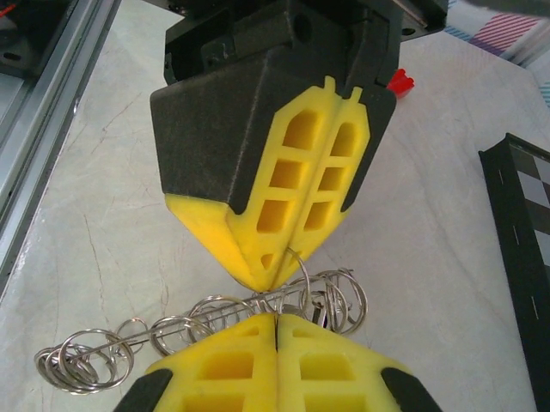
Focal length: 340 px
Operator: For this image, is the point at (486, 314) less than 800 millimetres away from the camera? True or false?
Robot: true
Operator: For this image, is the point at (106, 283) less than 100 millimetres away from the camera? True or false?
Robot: false
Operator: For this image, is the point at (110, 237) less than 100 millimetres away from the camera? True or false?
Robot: false
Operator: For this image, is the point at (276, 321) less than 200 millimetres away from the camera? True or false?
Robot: true
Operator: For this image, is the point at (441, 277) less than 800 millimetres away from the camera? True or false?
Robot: true
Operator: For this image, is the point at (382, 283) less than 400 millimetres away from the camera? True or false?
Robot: true
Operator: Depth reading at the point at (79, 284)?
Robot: 213 millimetres
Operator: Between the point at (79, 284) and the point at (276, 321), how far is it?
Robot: 178 millimetres
